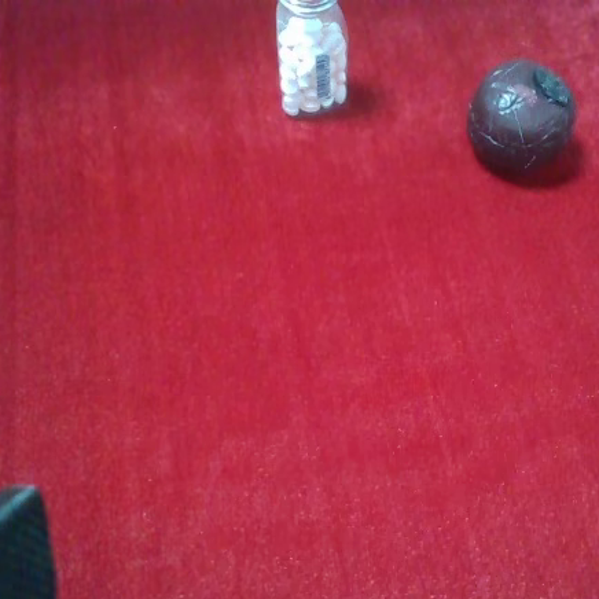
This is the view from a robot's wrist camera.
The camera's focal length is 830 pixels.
the bottle near (311,62) approach depth from the jaw tips: 39.0 cm.
the bottle near (311,62) side relative to gripper (left/right): Left.
Image vertical correction to aim the jaws at the bottle near (311,62): Up.
